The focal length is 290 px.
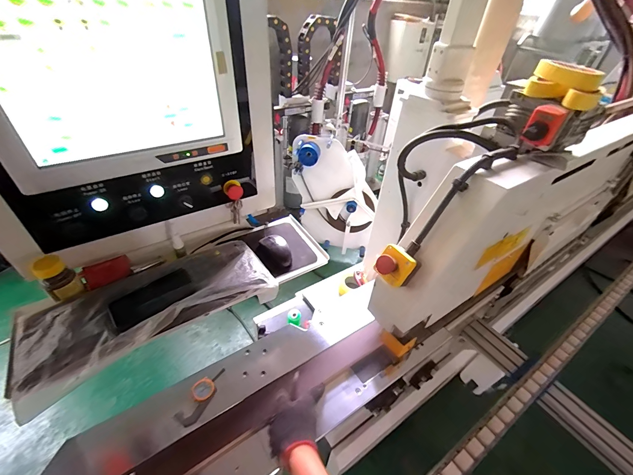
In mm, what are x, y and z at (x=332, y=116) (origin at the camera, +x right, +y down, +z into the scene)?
(128, -970, 2365)

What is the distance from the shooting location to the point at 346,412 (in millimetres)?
634

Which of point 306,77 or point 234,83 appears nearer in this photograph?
point 234,83

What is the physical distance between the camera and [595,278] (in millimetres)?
2046

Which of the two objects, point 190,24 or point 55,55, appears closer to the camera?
point 55,55

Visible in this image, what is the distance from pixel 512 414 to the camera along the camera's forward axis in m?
0.657

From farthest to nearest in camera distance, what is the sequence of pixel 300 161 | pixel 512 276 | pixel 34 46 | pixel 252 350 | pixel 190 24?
1. pixel 300 161
2. pixel 512 276
3. pixel 252 350
4. pixel 190 24
5. pixel 34 46

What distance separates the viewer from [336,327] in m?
0.771

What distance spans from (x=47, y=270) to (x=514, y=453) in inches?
69.64

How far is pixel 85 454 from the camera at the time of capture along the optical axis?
0.540 meters

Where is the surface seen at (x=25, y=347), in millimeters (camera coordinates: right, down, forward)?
(-503, 190, 509)

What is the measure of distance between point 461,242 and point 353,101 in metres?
2.148

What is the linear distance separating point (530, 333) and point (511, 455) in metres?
0.859

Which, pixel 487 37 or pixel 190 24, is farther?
pixel 487 37

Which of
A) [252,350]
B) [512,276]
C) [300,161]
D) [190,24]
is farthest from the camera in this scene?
[300,161]

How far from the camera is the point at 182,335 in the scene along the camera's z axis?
1.676 m

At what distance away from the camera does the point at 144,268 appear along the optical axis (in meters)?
0.671

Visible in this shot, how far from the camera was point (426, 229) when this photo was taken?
60.2 centimetres

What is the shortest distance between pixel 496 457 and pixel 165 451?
1425mm

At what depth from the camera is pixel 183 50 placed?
22.06 inches

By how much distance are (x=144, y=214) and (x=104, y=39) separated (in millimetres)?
330

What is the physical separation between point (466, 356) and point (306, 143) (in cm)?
139.5

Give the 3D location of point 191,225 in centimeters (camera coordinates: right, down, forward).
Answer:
(-31.5, -3.0, 74.1)
